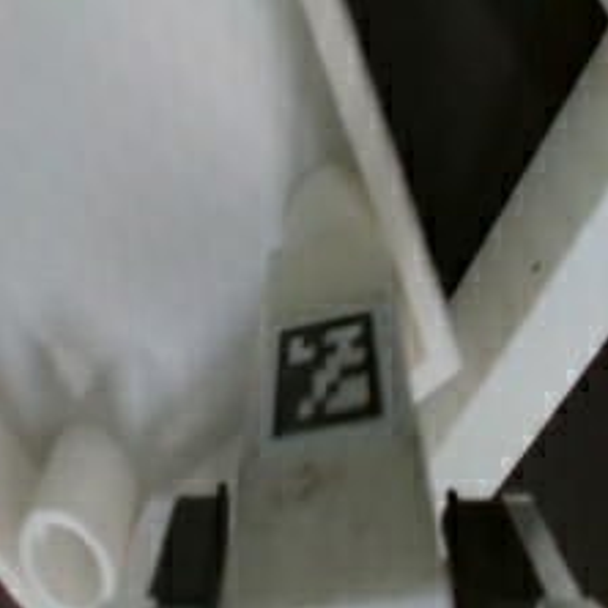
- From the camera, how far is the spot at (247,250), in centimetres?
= 14.6
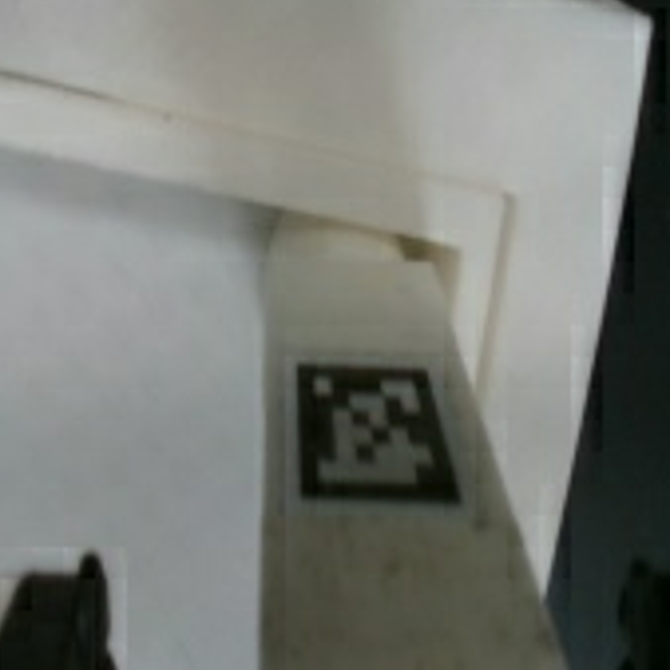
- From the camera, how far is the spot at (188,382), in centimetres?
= 15.1
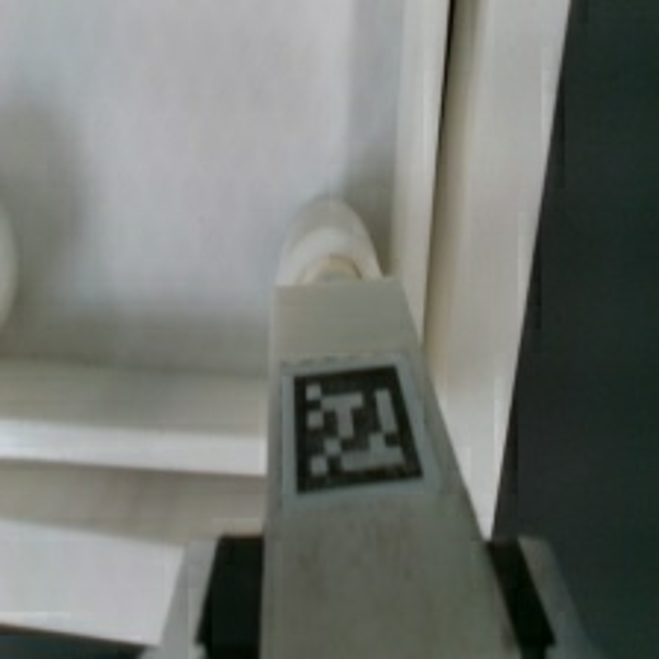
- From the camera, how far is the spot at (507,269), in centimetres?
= 12.6
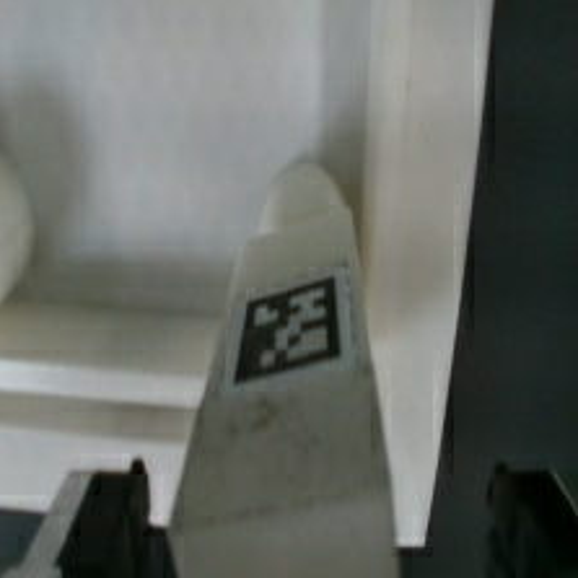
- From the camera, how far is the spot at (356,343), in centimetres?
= 7.7
